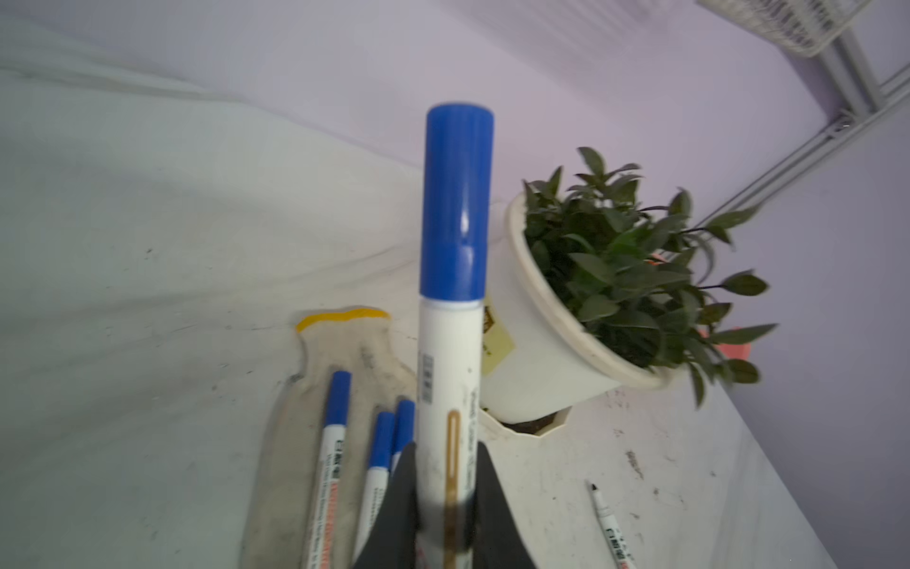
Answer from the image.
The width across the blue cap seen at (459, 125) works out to 0.5 in.
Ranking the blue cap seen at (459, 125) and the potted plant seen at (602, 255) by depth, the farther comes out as the potted plant.
